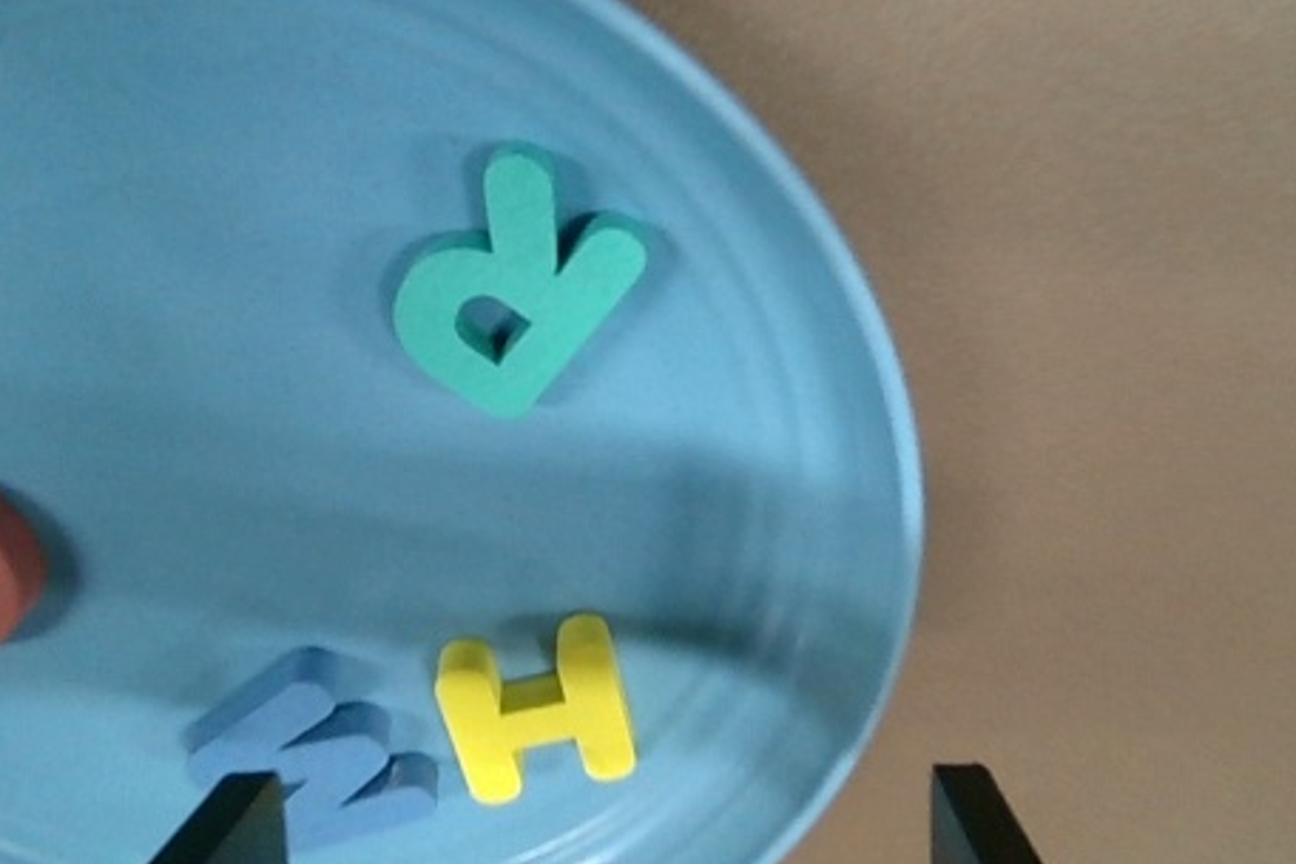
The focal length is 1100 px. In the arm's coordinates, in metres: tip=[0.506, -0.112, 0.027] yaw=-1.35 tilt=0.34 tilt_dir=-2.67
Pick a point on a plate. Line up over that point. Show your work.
Plate: at (109, 123)
Where the gripper would land: (604, 685)
Offset right in the picture: about -0.060 m
Offset up in the picture: about 0.094 m
Picture right, in the arm's axes = (cos(yaw), sin(yaw)) = (cos(-1.35), sin(-1.35)) = (0.219, -0.976)
Picture up, in the arm's axes = (-sin(yaw), cos(yaw)) = (0.976, 0.219)
Move = offset right * picture right + offset up * picture up = -0.060 * (0.219, -0.976) + 0.094 * (0.976, 0.219) = (0.079, 0.079) m
Goal = tip + move = (0.506, -0.112) + (0.079, 0.079) = (0.585, -0.033) m
Distance to move = sqrt(0.079^2 + 0.079^2) = 0.112 m
Already lined up (within 0.02 m)? 0.112 >= 0.02, so no
